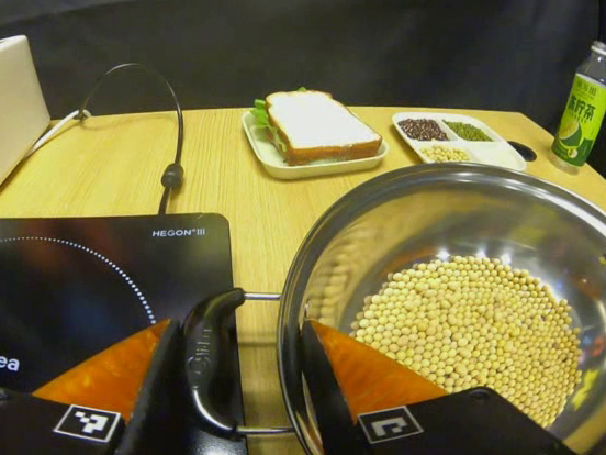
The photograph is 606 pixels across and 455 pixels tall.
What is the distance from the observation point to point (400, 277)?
0.749 feet

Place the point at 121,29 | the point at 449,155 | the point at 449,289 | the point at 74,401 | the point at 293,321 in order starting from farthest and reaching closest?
the point at 121,29
the point at 449,155
the point at 449,289
the point at 293,321
the point at 74,401

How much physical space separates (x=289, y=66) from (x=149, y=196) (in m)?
0.371

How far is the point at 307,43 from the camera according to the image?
49.1cm

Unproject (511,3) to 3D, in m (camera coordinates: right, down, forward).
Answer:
(0.440, -0.460, 0.460)

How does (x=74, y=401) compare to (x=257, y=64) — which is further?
(x=257, y=64)

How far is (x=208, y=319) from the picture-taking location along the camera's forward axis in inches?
5.44

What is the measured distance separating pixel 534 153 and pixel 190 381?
474 millimetres

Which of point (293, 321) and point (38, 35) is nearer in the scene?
point (293, 321)

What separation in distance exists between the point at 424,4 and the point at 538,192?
0.458 metres

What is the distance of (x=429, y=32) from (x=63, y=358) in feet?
2.199

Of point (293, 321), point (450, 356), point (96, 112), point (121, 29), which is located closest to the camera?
point (293, 321)

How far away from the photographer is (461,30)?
495 mm

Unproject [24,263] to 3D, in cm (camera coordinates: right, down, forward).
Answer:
(-17.1, 3.3, 16.9)

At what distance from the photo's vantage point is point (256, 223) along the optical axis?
0.898ft

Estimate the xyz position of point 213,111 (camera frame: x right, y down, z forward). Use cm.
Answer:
(-12.1, -18.0, 44.7)

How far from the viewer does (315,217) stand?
28.7 centimetres

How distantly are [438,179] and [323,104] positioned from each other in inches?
8.15

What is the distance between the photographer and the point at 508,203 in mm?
232

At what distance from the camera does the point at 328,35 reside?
0.485m

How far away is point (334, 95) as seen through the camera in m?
0.558

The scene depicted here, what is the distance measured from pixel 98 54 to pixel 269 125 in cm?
34.0

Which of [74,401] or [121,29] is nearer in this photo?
[74,401]
